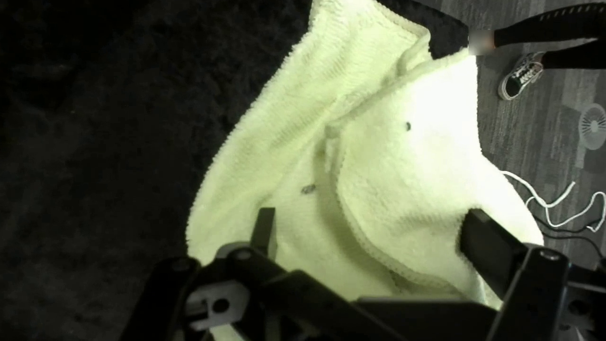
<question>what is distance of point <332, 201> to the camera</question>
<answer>169 mm.</answer>
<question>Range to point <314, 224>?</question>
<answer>170 mm.</answer>
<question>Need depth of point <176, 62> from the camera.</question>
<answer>163 mm.</answer>
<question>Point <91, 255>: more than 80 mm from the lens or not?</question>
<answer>Yes.</answer>
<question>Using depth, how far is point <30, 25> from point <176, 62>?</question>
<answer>57 mm.</answer>
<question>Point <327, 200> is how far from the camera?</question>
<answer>170 mm.</answer>
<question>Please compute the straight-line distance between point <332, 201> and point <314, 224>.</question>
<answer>14 mm.</answer>
